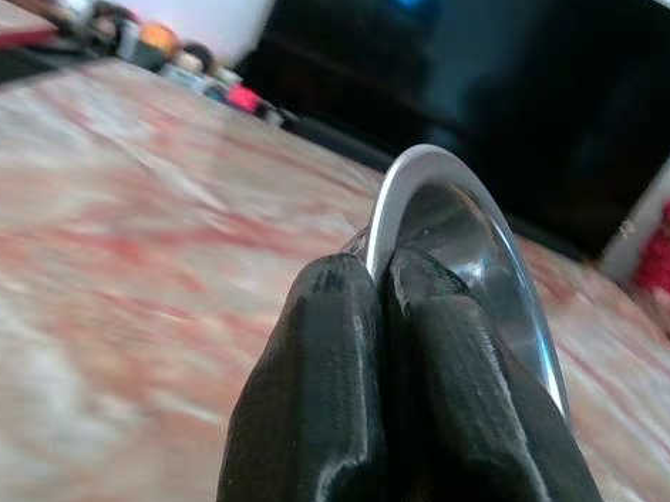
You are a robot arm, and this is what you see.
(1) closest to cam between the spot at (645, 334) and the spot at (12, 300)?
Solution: Should be the spot at (12, 300).
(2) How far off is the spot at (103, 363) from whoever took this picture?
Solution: 300 mm from the camera.
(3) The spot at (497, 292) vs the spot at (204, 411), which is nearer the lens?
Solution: I'd say the spot at (497, 292).
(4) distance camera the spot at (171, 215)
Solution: About 478 mm from the camera.
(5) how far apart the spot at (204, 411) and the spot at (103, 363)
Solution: Around 58 mm, point to point.
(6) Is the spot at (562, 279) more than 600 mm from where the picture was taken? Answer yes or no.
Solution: yes
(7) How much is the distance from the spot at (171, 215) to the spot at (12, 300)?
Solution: ~181 mm
